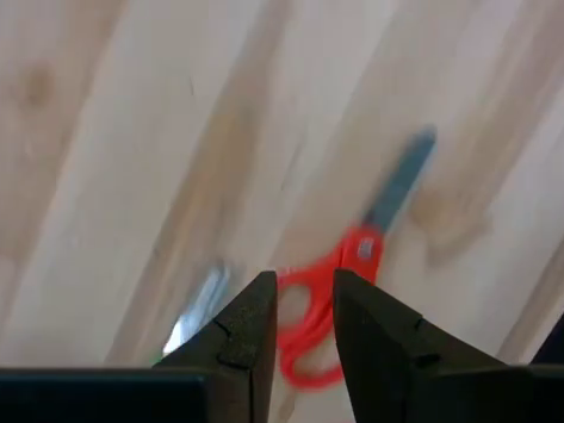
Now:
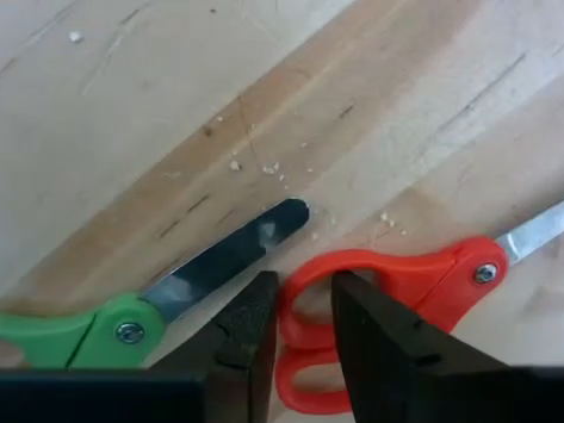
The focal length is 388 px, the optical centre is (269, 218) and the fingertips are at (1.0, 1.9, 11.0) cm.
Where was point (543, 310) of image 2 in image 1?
[438, 263]
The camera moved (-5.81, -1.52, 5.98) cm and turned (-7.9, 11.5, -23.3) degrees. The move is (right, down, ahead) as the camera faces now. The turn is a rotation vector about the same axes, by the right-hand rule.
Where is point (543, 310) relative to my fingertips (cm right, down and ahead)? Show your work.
Same point in image 1: (438, 263)
Lens distortion: small
Without the rotation = (438, 263) rotated by (7.9, -11.5, 23.3) degrees = (333, 253)
Parallax in x = 333 - 543 = -210 px
Pixels from centre = 333 - 269 = 64 px
Depth = (focal length * move right - pixels from centre * move ahead) / parallax = (388 * (-5.81) - 64 * 5.98) / (-210) = (-2254.28 - 382.72) / (-210) = -2637 / (-210) = 12.6 cm
Right of the camera: about 9.1 cm
Down from the camera: about 3.0 cm
Offset = (right, down, depth) - fingertips = (9.1, 3.0, 12.6) - (1.0, 1.9, 11.0) = (8.1, 1.1, 1.6) cm
If I closed now, would that point be between the fingertips? no
